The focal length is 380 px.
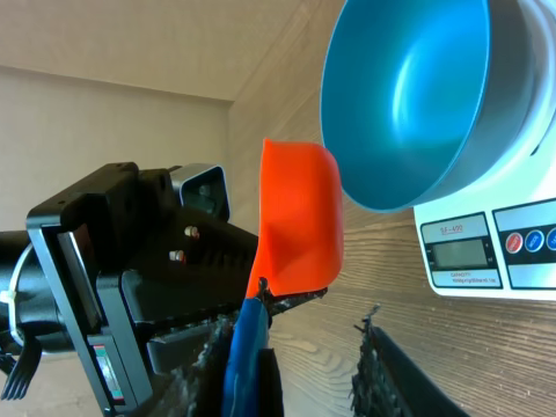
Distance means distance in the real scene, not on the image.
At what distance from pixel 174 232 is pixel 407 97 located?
226mm

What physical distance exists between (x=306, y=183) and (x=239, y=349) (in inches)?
2.47

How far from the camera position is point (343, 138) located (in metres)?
0.313

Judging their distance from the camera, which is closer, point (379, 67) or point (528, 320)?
point (528, 320)

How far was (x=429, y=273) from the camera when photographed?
1.039ft

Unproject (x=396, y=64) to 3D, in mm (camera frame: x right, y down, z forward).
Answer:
(97, -118, 300)

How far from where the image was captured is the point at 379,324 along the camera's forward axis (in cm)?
40.9

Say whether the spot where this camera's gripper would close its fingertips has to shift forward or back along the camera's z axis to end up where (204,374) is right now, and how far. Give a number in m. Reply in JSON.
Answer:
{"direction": "back", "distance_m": 0.028}

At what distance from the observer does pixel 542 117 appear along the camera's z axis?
0.675 feet

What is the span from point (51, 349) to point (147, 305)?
0.052 meters

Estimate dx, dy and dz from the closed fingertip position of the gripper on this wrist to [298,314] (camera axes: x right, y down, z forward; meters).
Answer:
(0.026, 0.136, 0.510)

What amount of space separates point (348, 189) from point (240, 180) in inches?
25.25

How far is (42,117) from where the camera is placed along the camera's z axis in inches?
34.52

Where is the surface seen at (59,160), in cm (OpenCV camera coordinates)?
(-49.4, -10.9, 88.9)

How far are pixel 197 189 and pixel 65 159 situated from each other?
31.35 inches

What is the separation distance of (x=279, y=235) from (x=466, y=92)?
210 millimetres

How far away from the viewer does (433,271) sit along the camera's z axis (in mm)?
312

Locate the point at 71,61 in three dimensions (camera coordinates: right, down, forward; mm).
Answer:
(-403, -287, 762)

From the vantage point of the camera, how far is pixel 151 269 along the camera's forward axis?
14.3cm

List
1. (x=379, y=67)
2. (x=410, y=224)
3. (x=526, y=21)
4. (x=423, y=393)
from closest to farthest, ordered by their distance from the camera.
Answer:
(x=423, y=393)
(x=526, y=21)
(x=379, y=67)
(x=410, y=224)

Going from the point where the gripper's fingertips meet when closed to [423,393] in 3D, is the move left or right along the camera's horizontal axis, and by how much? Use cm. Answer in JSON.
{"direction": "right", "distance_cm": 1.7}

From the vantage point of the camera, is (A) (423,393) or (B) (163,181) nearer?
(A) (423,393)

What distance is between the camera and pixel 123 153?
93.3 cm

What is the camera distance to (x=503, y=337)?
269 mm

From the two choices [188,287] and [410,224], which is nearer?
[188,287]

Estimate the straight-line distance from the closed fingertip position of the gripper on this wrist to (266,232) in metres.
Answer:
0.039

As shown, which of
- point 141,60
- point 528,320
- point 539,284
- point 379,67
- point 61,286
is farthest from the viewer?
point 141,60
